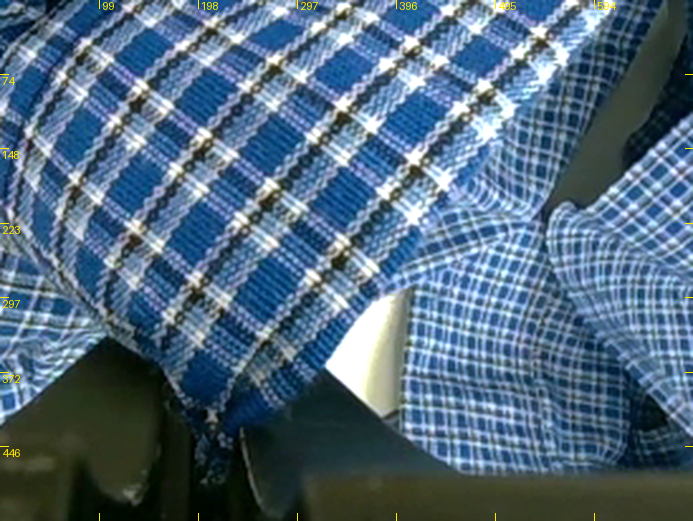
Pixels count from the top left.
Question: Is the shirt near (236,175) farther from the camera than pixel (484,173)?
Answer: No

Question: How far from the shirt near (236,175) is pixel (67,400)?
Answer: 0.026 m

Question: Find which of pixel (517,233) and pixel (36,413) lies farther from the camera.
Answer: Pixel (517,233)

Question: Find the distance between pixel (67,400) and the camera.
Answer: 0.089 m

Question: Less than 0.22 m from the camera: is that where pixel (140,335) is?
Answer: Yes

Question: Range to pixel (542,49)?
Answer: 0.103 m

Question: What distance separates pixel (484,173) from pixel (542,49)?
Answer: 0.190 m

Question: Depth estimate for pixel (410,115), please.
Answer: 0.096 m

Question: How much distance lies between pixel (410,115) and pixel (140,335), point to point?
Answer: 0.034 m

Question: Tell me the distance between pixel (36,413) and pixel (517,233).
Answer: 0.253 m

